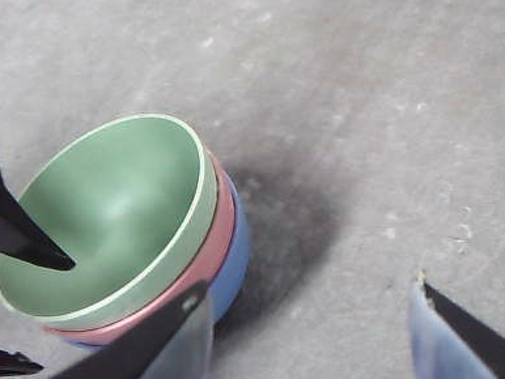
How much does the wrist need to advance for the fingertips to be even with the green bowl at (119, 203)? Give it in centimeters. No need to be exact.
29 cm.

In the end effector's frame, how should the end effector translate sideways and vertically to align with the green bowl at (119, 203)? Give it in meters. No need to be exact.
0.14 m to the left / 0.10 m down.

